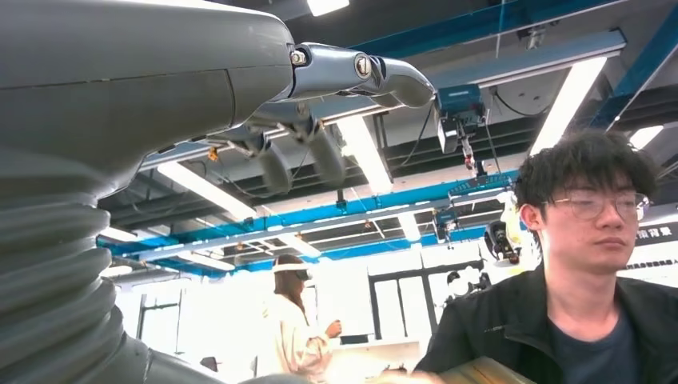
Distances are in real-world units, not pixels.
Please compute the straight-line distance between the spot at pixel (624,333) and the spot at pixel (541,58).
about 256.0 cm
